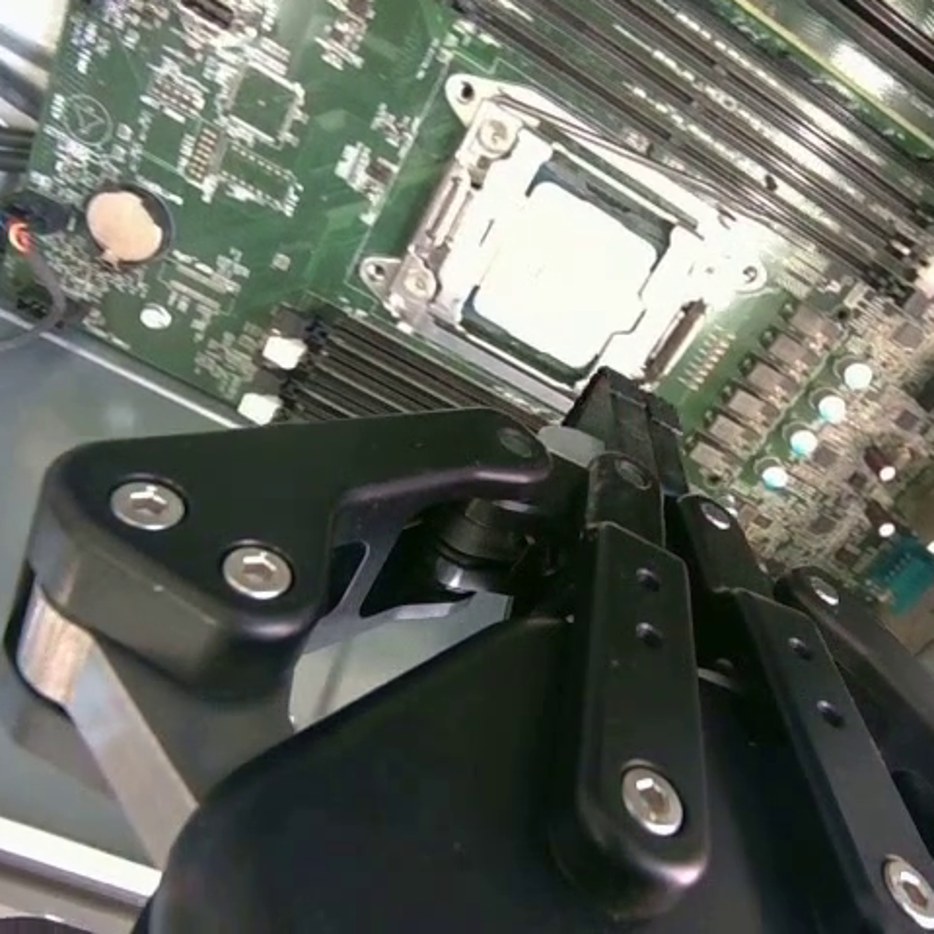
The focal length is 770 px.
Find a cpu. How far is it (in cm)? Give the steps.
Position in the image: (559, 277)
Edge pixels: (496, 241), (633, 320)
Span in pixels = sqrt((633 - 496)**2 + (320 - 241)**2) = 158 px
Physical span ~ 4.6 cm
Distance = focal length * physical span / span in pixels = 770 * 4.6 / 158 = 22.4 cm
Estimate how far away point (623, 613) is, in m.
0.087
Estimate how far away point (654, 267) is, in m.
0.221
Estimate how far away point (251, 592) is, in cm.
7.0
